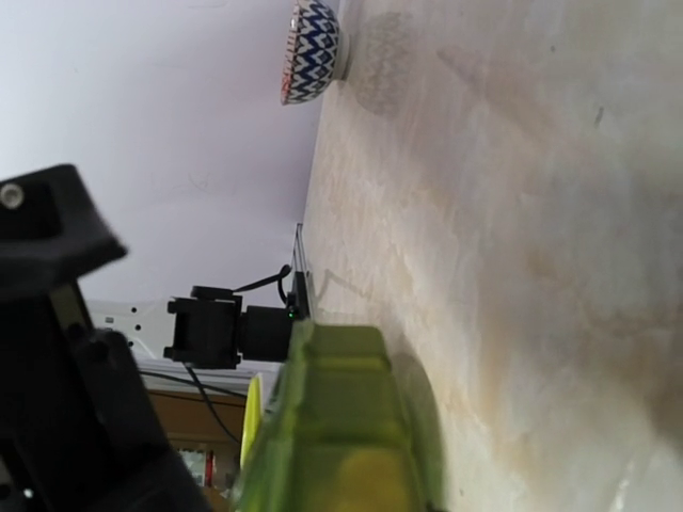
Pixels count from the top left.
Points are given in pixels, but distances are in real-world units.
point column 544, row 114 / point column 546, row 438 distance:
10cm
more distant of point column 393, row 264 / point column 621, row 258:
Point column 393, row 264
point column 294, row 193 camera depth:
77cm
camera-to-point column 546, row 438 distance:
14cm
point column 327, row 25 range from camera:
48cm
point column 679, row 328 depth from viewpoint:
10cm
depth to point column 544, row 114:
16cm
